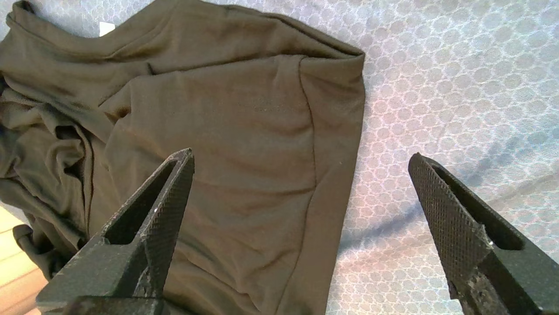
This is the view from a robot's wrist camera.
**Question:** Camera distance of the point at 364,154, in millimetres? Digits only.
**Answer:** 173

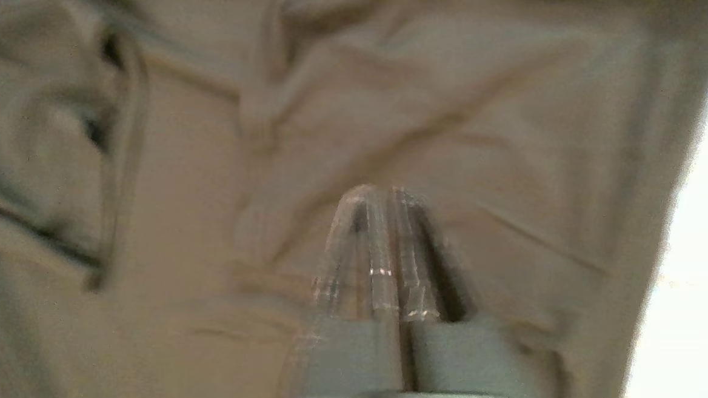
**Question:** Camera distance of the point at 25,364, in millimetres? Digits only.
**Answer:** 248

